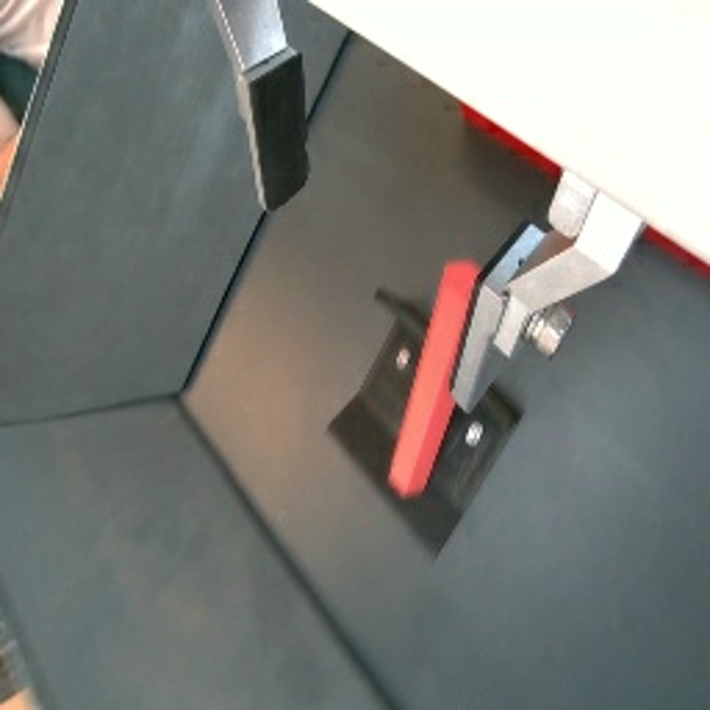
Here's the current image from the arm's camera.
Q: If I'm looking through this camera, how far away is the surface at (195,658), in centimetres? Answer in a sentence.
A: The range from the camera to the surface at (195,658) is 38.0 centimetres.
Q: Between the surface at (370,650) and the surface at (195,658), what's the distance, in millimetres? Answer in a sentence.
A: In the real scene, the surface at (370,650) and the surface at (195,658) are separated by 156 millimetres, point to point.
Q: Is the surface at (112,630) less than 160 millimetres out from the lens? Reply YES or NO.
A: NO.
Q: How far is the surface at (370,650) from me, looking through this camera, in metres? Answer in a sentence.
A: The distance from the camera to the surface at (370,650) is 0.394 metres.
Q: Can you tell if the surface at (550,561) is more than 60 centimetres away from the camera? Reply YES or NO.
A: NO.
